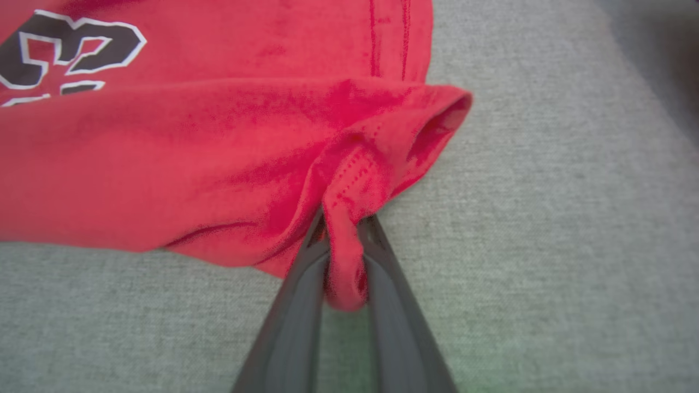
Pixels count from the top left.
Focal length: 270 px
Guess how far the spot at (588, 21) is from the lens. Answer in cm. About 12.5 cm
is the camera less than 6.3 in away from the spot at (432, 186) Yes
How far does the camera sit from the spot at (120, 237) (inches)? About 3.8 in
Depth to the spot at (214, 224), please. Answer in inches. About 3.7 in
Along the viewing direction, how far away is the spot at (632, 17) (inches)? About 4.9 in
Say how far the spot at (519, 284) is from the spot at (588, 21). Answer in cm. About 13.6 cm
